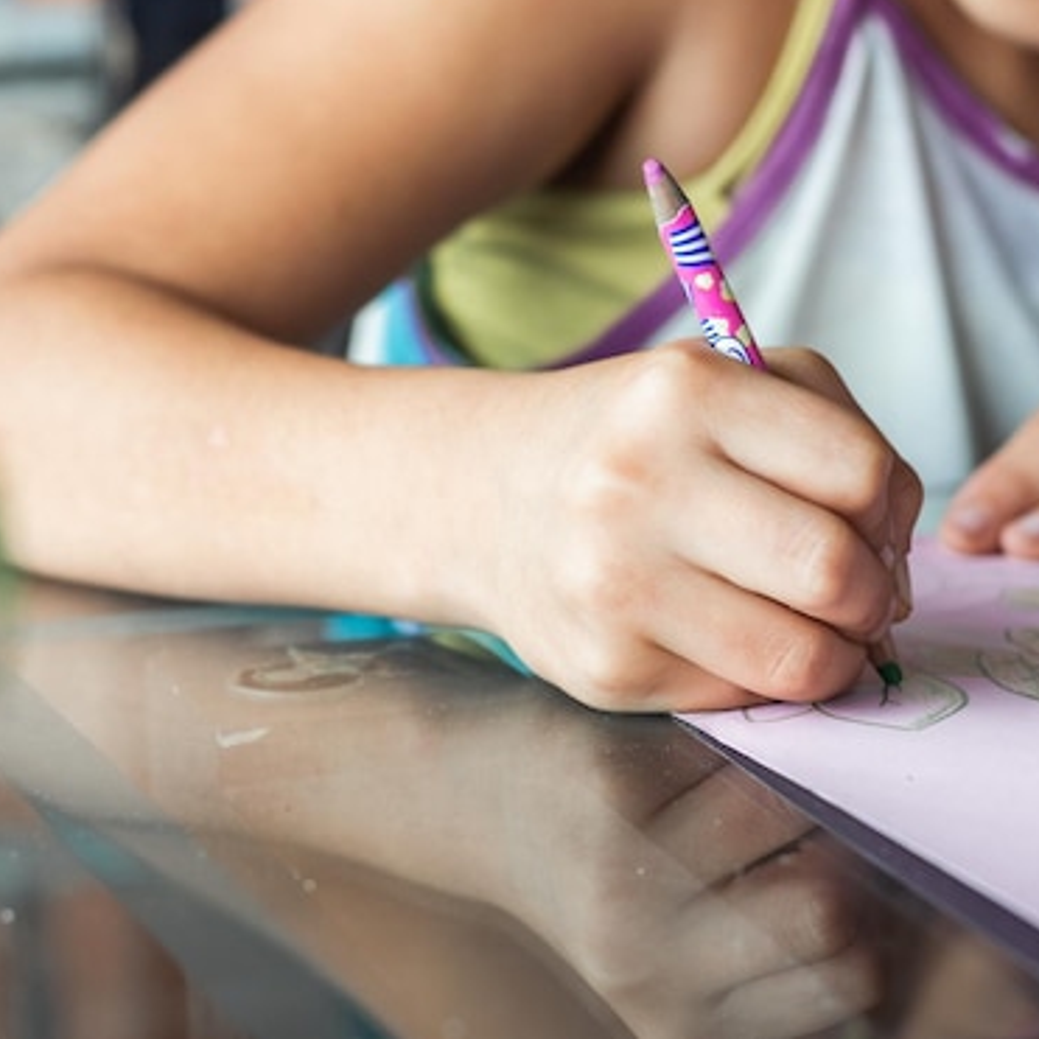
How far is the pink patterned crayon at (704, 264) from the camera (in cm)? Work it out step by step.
Endpoints: (649, 159), (740, 362)
Real size ≈ 4.9 cm
Size in the image = sqrt((740 - 649)^2 + (362 - 159)^2) = 222 px
Focal length ≈ 2430 px
Distance = focal length * real size / size in the image = 2430 * 4.9 / 222 = 53.6 cm
